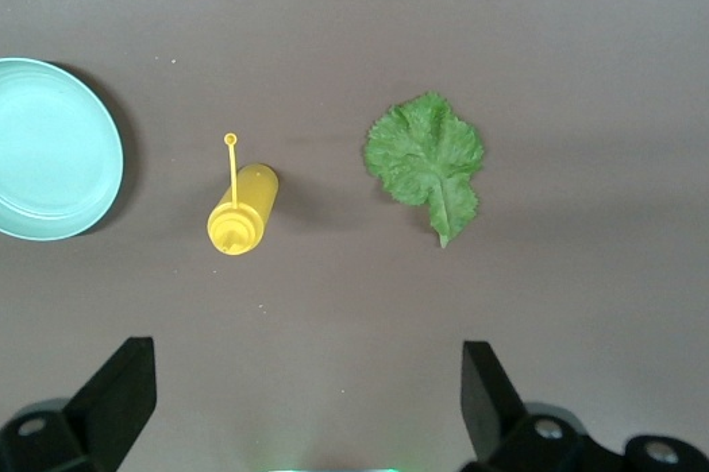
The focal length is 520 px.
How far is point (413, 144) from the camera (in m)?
0.557
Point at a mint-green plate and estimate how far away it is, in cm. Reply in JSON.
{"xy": [27, 146], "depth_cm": 56.6}
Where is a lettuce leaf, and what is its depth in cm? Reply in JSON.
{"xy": [423, 153], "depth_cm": 55.7}
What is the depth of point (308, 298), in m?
0.615
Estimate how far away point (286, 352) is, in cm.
63.4
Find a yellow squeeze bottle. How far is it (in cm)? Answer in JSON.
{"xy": [241, 215], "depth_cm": 43.5}
